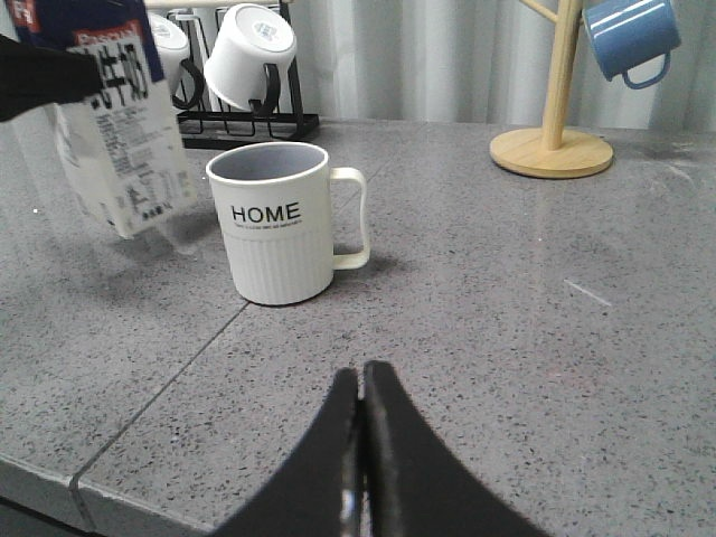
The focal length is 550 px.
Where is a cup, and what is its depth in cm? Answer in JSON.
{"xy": [272, 185], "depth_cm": 34.4}
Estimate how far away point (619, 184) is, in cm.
54.3
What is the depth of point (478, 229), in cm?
47.9
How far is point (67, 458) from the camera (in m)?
0.29
